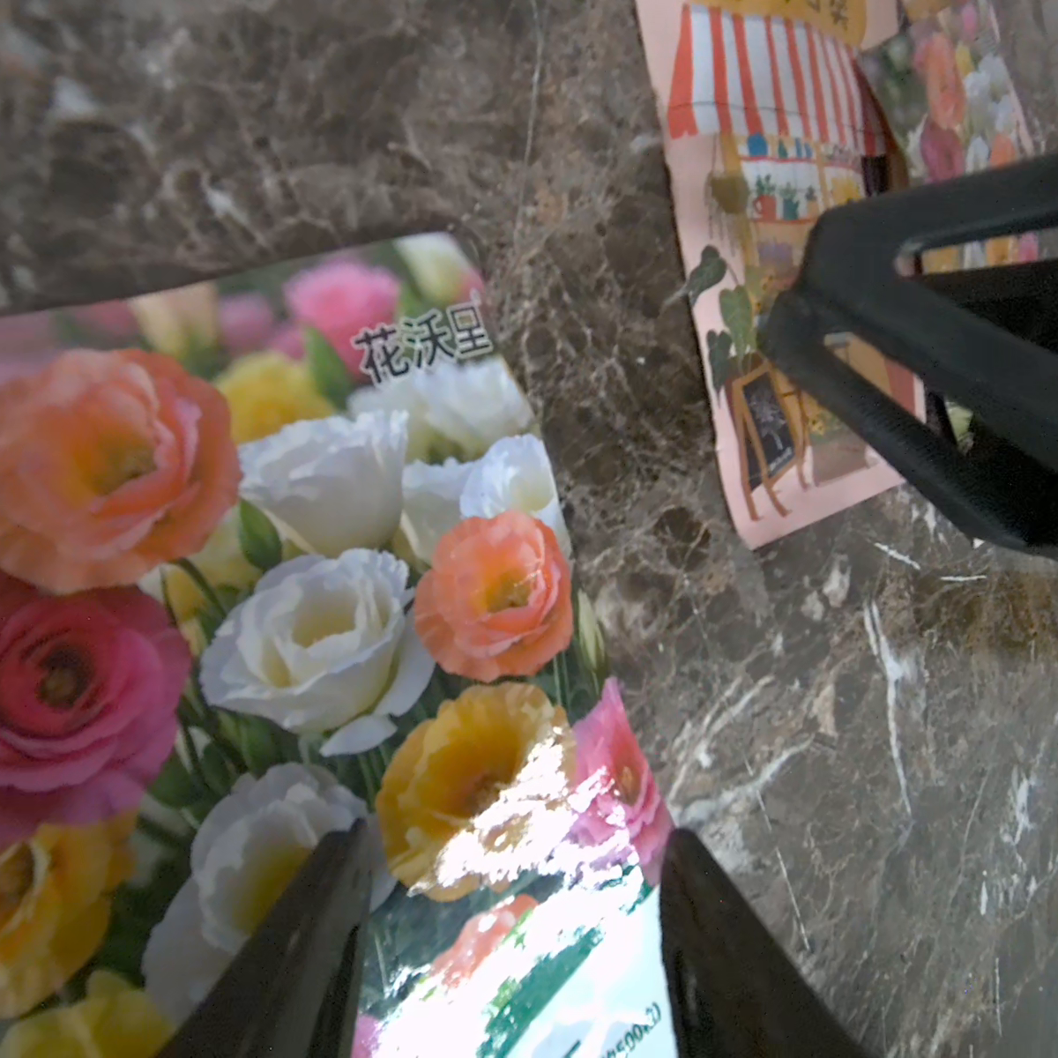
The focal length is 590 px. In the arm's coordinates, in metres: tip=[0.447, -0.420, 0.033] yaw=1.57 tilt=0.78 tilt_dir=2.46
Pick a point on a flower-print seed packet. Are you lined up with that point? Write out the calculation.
Flower-print seed packet: pixel (216, 596)
Where the gripper would land, going straight down: (463, 833)
Error right in the picture: about -0.043 m
Error up in the picture: about 0.040 m
Picture right, in the arm's axes = (cos(yaw), sin(yaw)) = (cos(1.57), sin(1.57)) = (0.001, 1.000)
Picture up, in the arm's axes = (-sin(yaw), cos(yaw)) = (-1.000, 0.001)
Move = error right * picture right + error up * picture up = -0.043 * (0.001, 1.000) + 0.040 * (-1.000, 0.001) = (-0.040, -0.043) m
Goal = tip + move = (0.447, -0.420) + (-0.040, -0.043) = (0.407, -0.463) m
Length of the move = sqrt((-0.040)^2 + (-0.043)^2) = 0.059 m
Lined up (within 0.02 m)? 0.059 >= 0.02, so no
